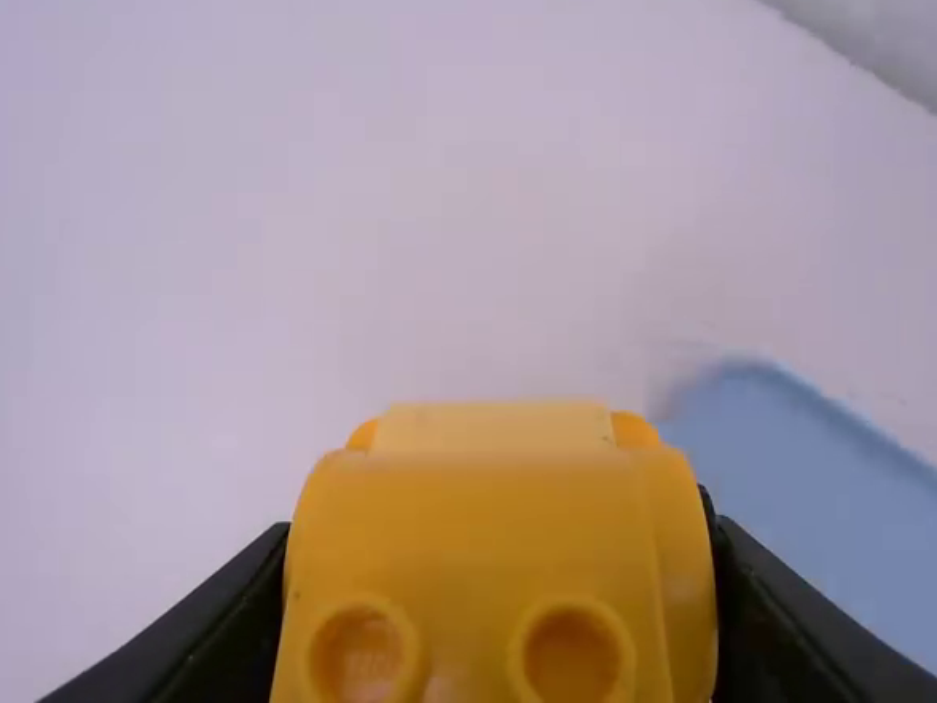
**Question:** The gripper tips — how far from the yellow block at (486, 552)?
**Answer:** 0.029 m

